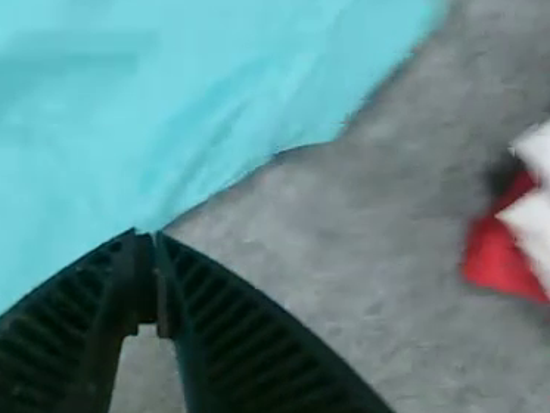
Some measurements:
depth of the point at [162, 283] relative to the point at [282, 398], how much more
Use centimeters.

3.1 cm

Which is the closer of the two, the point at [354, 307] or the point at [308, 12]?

the point at [308, 12]

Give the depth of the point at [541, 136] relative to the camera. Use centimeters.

19.8 cm

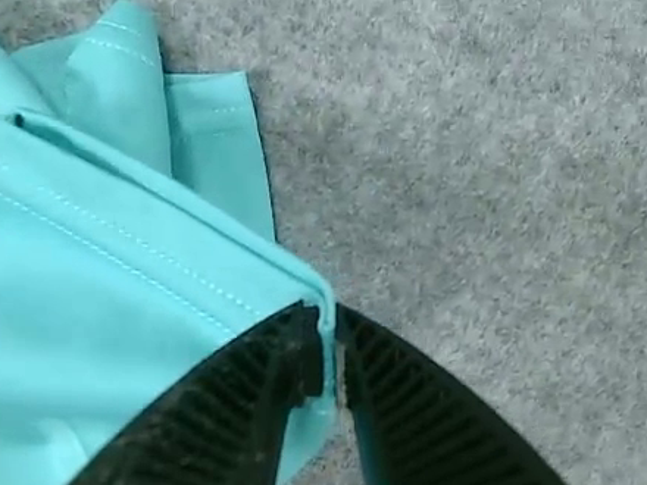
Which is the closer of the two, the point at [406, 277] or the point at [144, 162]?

the point at [144, 162]

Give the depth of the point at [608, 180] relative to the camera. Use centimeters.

23.3 cm

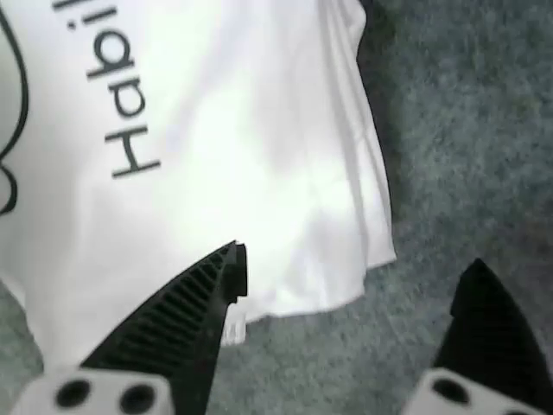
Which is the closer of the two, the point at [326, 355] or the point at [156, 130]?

the point at [156, 130]

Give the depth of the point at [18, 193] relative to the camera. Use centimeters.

17.6 cm

